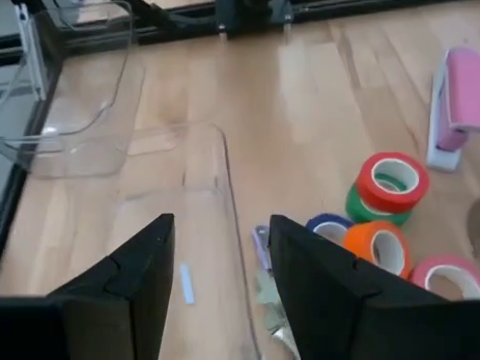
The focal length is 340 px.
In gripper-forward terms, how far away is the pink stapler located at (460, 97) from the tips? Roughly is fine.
The pink stapler located at (460, 97): 26 cm.

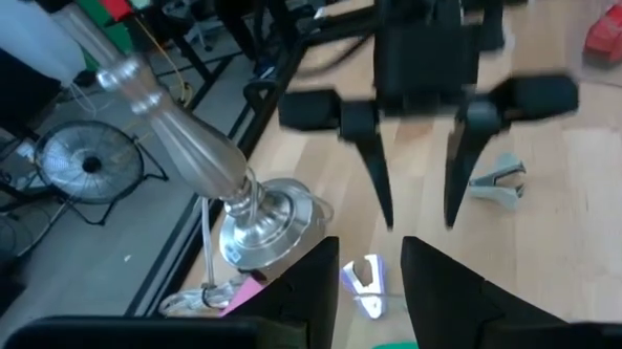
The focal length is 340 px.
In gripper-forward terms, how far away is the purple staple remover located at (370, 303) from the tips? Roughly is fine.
The purple staple remover located at (370, 303): 17 cm.

